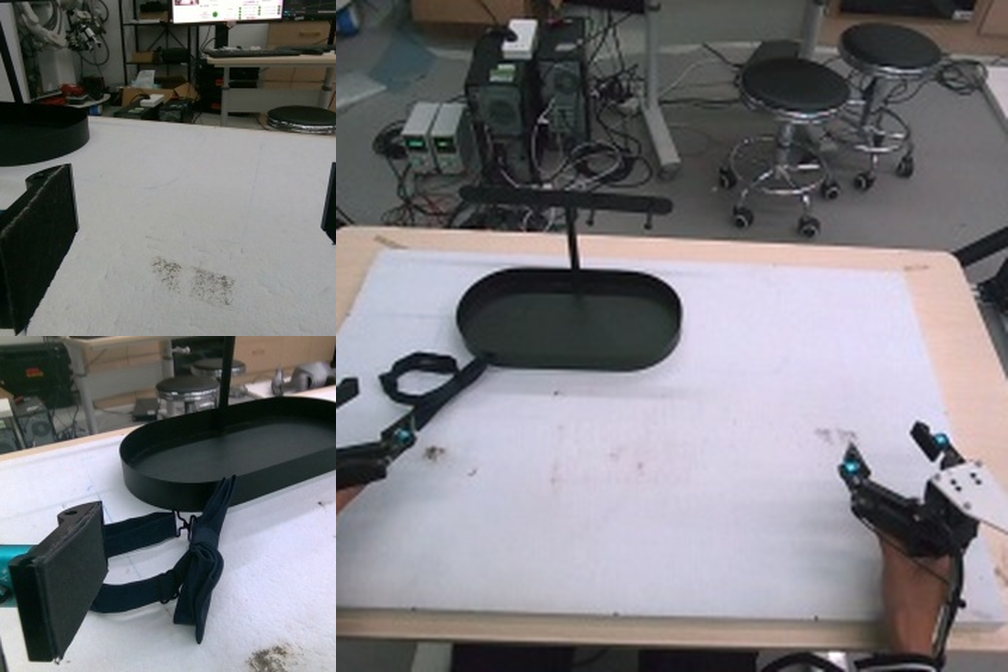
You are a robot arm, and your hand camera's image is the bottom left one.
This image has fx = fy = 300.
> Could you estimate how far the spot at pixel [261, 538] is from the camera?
Approx. 23 centimetres
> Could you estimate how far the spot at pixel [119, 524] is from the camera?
Approx. 23 centimetres
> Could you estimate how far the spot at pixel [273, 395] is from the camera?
Approx. 262 centimetres
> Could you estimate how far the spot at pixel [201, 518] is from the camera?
Approx. 22 centimetres
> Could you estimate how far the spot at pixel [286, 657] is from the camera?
Approx. 15 centimetres
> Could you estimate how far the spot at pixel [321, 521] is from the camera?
Approx. 24 centimetres
